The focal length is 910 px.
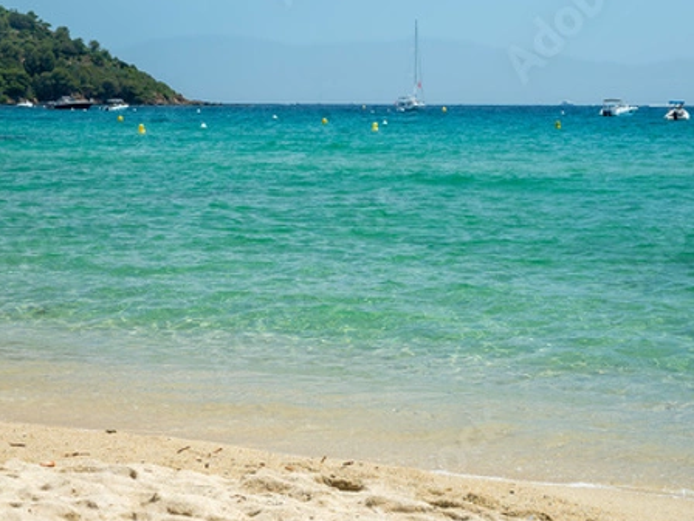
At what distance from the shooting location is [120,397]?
7.31m

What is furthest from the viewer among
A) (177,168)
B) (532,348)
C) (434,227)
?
(177,168)

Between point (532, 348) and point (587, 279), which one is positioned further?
point (587, 279)

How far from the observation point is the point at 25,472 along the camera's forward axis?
5208 millimetres

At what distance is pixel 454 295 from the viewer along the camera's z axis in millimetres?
11011

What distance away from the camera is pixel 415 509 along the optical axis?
4.99 metres

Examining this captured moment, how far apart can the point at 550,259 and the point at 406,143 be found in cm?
3384

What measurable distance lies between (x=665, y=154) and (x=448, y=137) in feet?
61.6

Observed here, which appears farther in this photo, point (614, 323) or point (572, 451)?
point (614, 323)

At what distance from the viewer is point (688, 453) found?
6239 millimetres

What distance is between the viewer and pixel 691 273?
489 inches

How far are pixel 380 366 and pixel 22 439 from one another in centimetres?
326

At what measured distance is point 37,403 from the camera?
711 centimetres

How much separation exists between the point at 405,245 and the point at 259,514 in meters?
10.2

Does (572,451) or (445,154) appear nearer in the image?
(572,451)

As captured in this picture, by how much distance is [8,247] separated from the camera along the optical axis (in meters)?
14.3

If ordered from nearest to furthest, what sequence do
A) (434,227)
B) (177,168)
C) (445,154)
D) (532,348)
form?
1. (532,348)
2. (434,227)
3. (177,168)
4. (445,154)

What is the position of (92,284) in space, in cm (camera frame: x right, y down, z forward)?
(-325, 31, 1160)

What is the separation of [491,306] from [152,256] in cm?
555

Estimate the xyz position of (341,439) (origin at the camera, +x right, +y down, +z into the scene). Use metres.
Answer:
(-0.04, 1.27, 6.45)

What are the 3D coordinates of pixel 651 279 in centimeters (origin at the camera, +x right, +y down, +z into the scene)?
(403, 26, 1206)

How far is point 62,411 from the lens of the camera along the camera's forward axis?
22.8ft

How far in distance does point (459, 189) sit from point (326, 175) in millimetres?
5432
